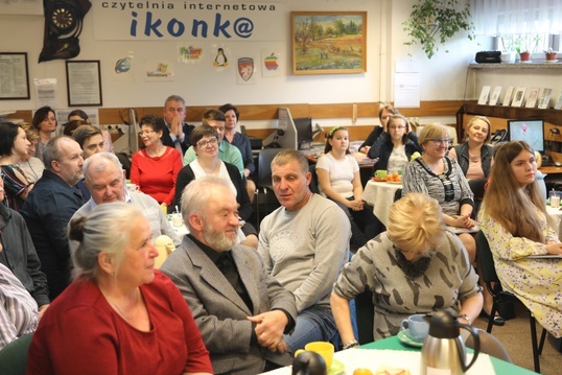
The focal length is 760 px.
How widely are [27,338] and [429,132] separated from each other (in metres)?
3.49

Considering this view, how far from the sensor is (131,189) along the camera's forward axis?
4629 millimetres

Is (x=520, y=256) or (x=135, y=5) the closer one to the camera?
(x=520, y=256)

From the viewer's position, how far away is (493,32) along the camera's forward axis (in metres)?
9.47

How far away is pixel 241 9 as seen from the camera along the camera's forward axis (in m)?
9.06

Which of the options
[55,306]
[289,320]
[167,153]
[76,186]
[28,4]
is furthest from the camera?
[28,4]

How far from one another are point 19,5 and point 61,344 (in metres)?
6.91

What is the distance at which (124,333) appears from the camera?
217cm

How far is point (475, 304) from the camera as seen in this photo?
312 cm

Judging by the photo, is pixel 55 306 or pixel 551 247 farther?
pixel 551 247

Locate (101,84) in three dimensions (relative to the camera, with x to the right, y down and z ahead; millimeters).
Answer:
(-2030, -1171, 8704)

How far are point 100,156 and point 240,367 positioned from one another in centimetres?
148

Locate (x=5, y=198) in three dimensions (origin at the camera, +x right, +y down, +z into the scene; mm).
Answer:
(-1701, 72, 4741)

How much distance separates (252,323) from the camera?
110 inches

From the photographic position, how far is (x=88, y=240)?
2211mm

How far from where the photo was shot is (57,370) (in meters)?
2.07

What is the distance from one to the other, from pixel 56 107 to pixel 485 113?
5139 millimetres

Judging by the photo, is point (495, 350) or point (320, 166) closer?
point (495, 350)

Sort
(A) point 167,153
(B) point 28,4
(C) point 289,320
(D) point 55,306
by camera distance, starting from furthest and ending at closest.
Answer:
1. (B) point 28,4
2. (A) point 167,153
3. (C) point 289,320
4. (D) point 55,306

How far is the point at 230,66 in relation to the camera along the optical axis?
912cm

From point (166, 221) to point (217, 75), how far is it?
5.03 meters

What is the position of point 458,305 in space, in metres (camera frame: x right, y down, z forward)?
(0.73, 0.49, 3.11)

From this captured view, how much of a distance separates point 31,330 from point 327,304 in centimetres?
126
